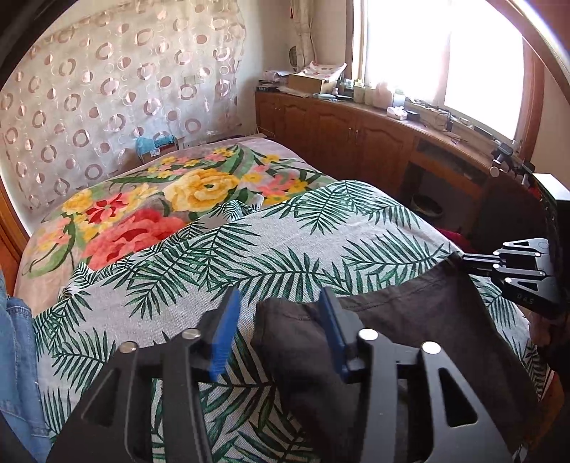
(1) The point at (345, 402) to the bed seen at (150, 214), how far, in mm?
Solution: About 757 mm
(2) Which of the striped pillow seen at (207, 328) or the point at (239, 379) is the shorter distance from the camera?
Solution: Not in the image
